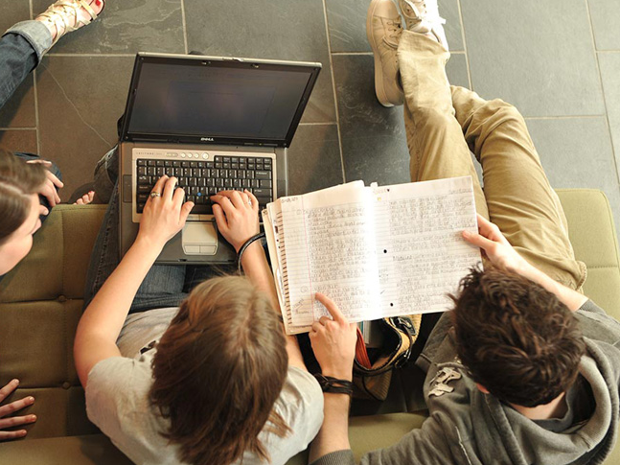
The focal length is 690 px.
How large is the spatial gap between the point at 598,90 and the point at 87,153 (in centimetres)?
170

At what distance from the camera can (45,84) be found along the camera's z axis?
1993 millimetres

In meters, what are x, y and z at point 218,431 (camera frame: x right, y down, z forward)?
(-0.14, 0.31, 1.07)

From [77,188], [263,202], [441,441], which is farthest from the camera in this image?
[77,188]

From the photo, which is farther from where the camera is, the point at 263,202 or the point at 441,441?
the point at 263,202

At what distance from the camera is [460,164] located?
1.82m

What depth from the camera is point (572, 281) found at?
65.9 inches

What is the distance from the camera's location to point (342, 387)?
1.42 metres

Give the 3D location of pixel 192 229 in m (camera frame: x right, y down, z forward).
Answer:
(-0.27, -0.01, 1.56)

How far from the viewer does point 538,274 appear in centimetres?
155

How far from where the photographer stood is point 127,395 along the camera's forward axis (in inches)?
45.5

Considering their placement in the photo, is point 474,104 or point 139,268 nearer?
point 139,268

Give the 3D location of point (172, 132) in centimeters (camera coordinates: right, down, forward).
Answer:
(-31, -23, 154)

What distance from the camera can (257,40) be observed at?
2166 millimetres

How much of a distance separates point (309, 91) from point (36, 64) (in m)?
0.90

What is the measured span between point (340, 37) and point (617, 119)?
98 centimetres

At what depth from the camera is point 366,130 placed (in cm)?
222

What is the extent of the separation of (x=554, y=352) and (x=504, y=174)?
2.33 feet

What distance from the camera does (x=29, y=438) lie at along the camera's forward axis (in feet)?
4.71

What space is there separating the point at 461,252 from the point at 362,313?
254 millimetres

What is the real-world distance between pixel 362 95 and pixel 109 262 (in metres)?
1.08

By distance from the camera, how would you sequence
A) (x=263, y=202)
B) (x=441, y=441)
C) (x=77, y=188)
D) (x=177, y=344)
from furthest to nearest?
(x=77, y=188) → (x=263, y=202) → (x=441, y=441) → (x=177, y=344)

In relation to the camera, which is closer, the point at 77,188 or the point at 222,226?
the point at 222,226
